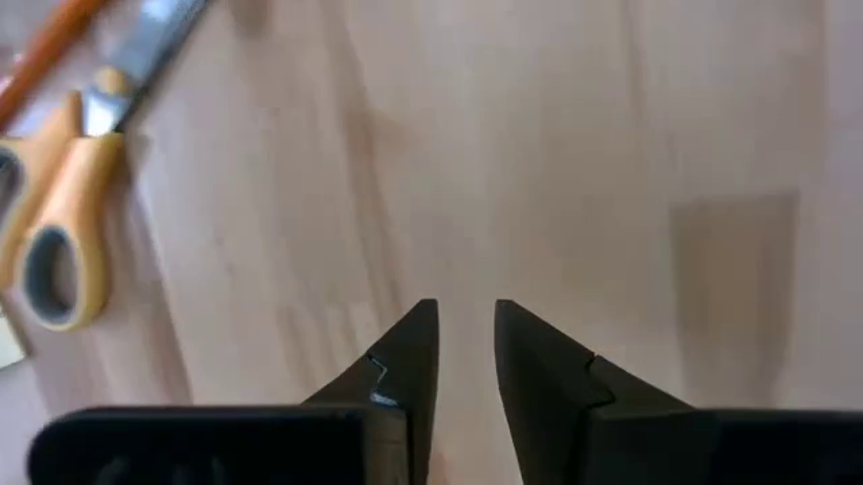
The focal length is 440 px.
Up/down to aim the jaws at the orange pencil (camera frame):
Up
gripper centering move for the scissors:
Left: 6.1 in and up: 1.2 in
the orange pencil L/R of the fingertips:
Left
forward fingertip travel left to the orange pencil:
3.2 in
